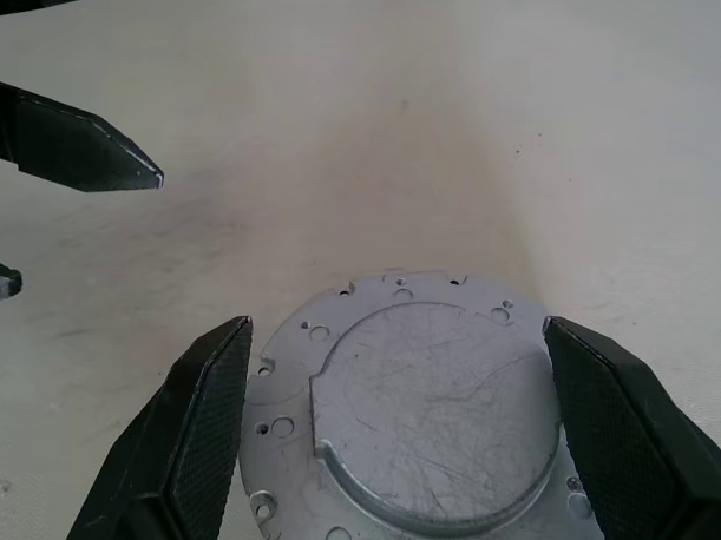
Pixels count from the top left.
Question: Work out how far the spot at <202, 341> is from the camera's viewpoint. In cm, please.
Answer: 9.2 cm

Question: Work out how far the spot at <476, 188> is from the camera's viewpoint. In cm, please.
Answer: 19.5 cm

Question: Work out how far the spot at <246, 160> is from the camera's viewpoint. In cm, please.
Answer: 21.8 cm

